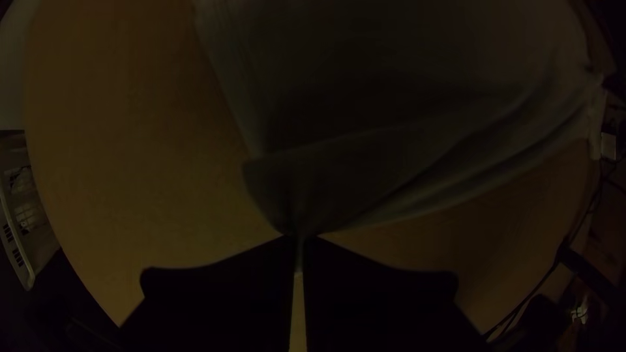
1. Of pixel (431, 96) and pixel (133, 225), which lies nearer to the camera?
pixel (431, 96)
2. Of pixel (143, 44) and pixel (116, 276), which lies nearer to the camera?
pixel (143, 44)
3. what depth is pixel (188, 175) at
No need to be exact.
about 0.12m
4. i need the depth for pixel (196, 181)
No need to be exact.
about 0.12m
